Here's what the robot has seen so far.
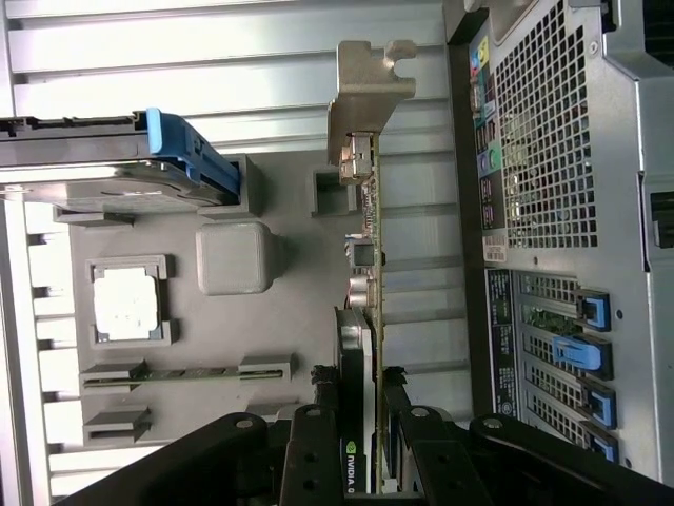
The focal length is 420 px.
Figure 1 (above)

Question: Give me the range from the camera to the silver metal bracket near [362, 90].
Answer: 12.0 centimetres.

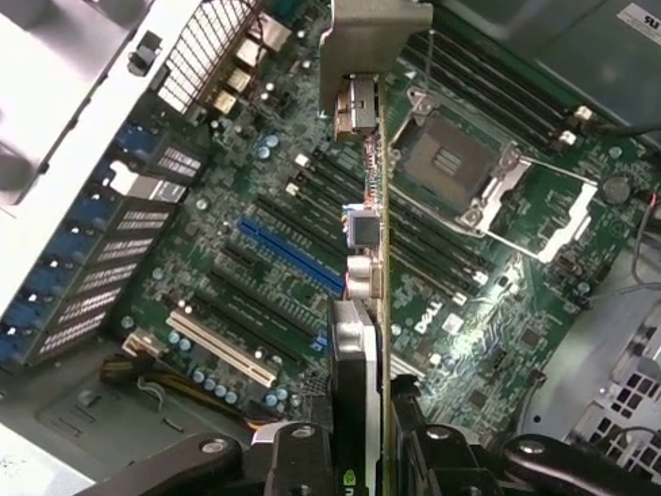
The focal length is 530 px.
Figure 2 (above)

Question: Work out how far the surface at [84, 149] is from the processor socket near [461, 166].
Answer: 25.0 centimetres.

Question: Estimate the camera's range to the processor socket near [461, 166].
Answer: 37.8 centimetres.

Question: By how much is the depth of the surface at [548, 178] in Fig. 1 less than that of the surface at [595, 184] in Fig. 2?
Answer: 12.7 centimetres.

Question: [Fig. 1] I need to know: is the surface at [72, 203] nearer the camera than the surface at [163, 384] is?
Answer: Yes.

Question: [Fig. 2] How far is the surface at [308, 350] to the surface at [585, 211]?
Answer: 20.7 centimetres.

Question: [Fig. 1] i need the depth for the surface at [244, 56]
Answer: 30.7 centimetres.

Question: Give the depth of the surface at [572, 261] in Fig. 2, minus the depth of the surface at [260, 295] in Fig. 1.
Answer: 7.9 centimetres.

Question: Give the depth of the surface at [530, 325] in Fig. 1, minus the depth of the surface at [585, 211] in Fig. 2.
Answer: -5.5 centimetres.

